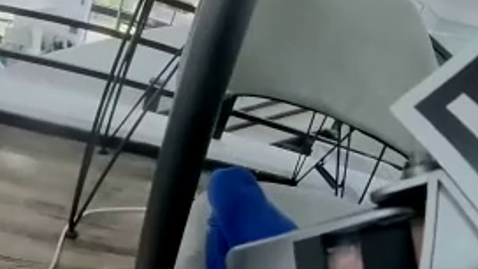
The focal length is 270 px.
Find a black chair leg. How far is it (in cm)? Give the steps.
Pixel: (199, 108)
Opposite edges: (170, 113), (212, 126)
Size in the image = √((212 − 170)² + (126 − 113)²) = 44 px
Real size ≈ 1.6 cm
Distance = focal length × real size / size in the image = 270 × 1.6 / 44 = 9.8 cm
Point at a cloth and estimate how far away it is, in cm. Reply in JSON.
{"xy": [241, 213], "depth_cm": 16.7}
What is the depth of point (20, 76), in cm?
91.8
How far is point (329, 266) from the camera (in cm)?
10.4
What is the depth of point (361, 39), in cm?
37.1
